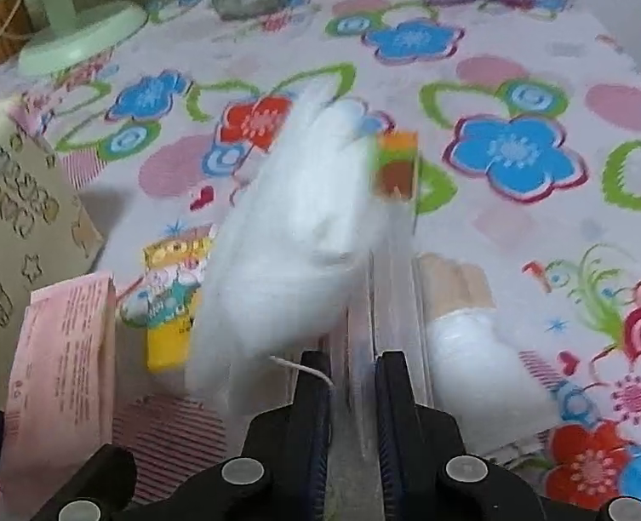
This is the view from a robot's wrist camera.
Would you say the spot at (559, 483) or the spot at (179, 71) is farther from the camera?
spot at (179, 71)
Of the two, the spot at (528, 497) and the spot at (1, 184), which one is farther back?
spot at (1, 184)
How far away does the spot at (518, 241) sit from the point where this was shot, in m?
0.232
